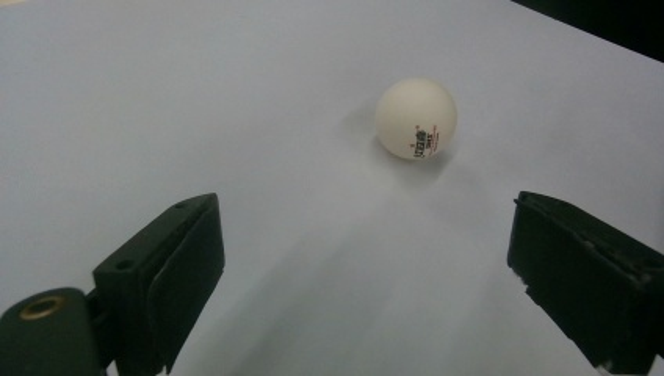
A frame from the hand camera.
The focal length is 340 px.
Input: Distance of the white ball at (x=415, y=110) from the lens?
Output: 15.3 cm
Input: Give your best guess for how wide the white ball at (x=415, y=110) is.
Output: 3.7 cm
